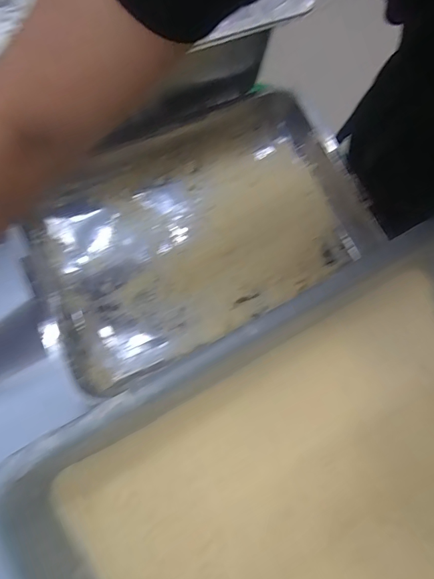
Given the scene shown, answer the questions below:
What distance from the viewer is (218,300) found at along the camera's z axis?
467mm

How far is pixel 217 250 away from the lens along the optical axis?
0.48 m

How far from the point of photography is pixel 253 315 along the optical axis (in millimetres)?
464

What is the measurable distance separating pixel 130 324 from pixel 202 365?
0.17 metres

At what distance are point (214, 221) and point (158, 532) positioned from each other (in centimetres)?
33.4

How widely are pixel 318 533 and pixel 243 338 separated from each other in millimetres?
202

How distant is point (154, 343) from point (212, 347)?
15.2cm

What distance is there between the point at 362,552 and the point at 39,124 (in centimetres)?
42.0

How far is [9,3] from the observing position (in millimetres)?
553

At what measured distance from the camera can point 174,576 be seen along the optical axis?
0.35m

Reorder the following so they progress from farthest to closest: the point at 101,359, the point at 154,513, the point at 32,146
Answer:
the point at 101,359, the point at 154,513, the point at 32,146

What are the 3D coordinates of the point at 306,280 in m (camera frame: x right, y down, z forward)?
(0.105, -0.011, 0.469)

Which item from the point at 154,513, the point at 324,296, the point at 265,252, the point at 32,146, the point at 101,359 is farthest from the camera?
the point at 265,252

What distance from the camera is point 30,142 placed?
0.26 metres

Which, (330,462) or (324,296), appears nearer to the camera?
(324,296)

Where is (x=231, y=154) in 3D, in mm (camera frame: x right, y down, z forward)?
(18, -174, 516)

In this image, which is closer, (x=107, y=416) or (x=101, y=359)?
(x=107, y=416)

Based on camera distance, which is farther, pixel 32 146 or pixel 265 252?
pixel 265 252

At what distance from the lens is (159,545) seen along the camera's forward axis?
357 mm

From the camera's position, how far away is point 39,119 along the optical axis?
0.25m

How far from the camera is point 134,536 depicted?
1.161 ft

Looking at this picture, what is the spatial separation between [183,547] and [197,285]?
0.856 ft

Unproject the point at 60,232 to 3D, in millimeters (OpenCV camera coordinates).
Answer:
(-188, -69, 482)
